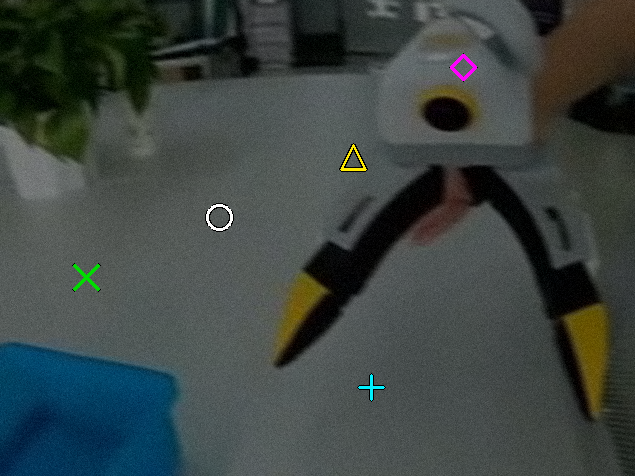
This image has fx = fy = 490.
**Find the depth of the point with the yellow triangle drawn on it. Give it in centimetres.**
72.3cm

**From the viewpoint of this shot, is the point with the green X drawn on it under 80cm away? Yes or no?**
yes

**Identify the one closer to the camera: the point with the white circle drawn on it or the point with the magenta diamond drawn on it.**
the point with the magenta diamond drawn on it

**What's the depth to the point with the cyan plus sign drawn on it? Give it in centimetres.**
28.6cm

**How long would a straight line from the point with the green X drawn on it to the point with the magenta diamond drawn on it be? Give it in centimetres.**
36.7cm

